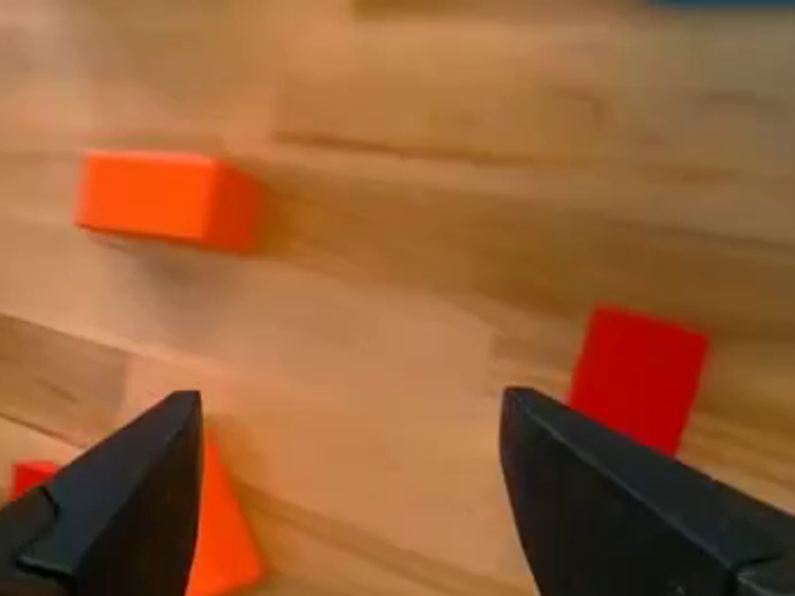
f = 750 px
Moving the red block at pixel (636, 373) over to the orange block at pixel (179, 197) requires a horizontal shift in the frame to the left.
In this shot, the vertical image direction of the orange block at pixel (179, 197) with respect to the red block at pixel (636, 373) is up.
